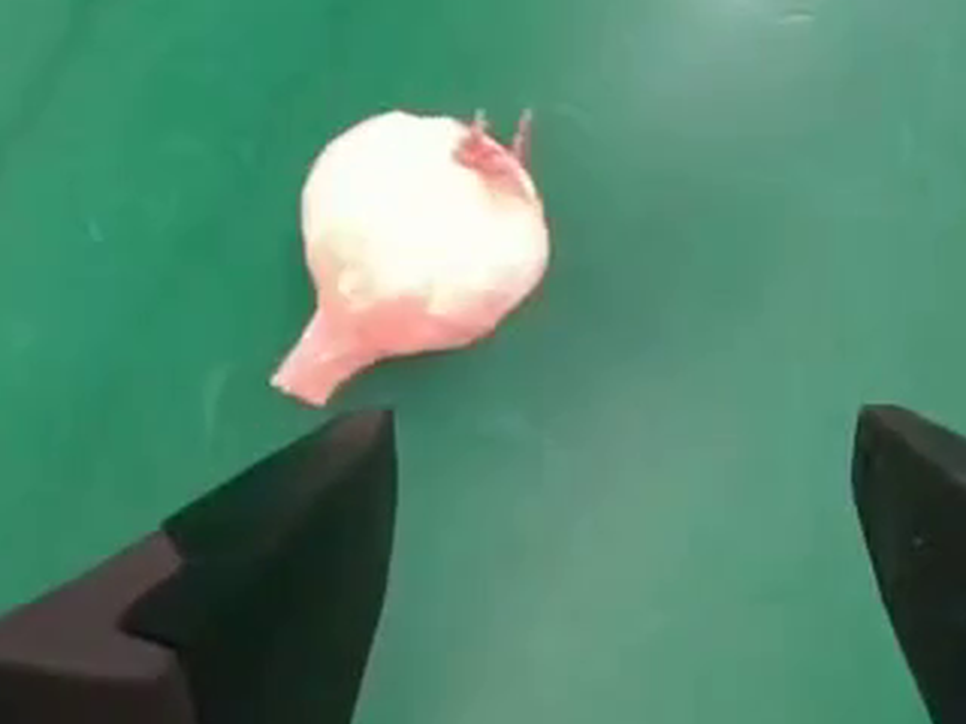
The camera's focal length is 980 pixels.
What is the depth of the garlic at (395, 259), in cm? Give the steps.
Actual span ≈ 4.1 cm
Endpoints: (302, 246), (538, 281)
Apparent span = √((538 - 302)² + (281 - 246)²) = 239 px
Depth = focal length · actual span / apparent span = 980 · 4.1 / 239 = 16.8 cm
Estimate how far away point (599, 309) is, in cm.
20.8
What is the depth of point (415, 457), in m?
0.21
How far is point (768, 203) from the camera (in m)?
0.20
